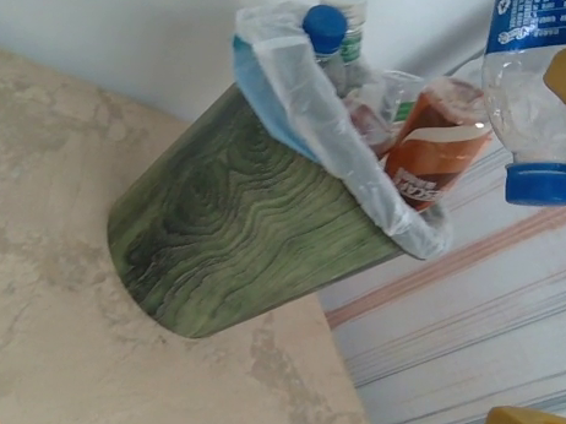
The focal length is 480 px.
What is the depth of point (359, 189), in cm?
31.4
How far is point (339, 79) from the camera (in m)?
0.399
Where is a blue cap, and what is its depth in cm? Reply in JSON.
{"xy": [542, 184], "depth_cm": 22.7}
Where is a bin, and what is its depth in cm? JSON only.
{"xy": [239, 249], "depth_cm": 39.3}
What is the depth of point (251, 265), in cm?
39.9
